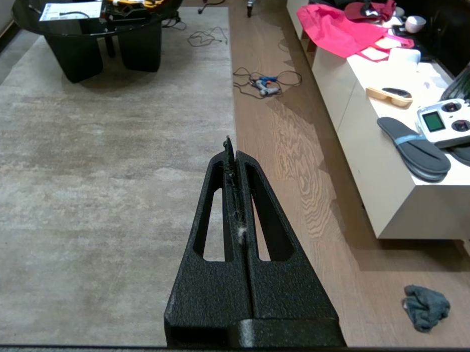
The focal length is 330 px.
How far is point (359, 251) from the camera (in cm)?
120.7
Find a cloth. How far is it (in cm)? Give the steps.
Pixel: (425, 306)
Edges: (408, 316), (439, 292)
Size in pixels = sqrt((439 - 408)^2 + (316 - 292)^2) = 39 px
Actual size: about 12.6 cm
Depth = focal length * actual size / size in pixels = 330 * 12.6 / 39 = 106.6 cm
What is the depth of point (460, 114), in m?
0.988
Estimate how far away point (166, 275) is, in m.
1.150
